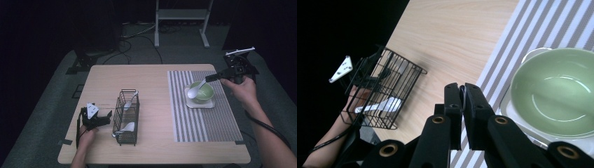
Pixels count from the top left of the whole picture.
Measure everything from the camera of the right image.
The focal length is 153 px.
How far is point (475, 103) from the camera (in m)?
0.08
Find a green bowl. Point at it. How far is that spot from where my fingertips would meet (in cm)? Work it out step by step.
Where the fingertips would meet: pixel (457, 92), depth ≈ 11.2 cm
Green bowl: pixel (556, 94), depth ≈ 24.3 cm
Ahead = object depth - fingertip depth = 24.3 - 11.2 = 13.1 cm
Right of the fingertips ≈ 17.0 cm
Down from the fingertips ≈ 1.1 cm
Distance = sqrt(ahead^2 + right^2 + down^2) = sqrt(13.1^2 + 17.0^2 + 1.1^2) = 21.5 cm
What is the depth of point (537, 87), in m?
0.25
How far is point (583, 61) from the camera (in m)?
0.20
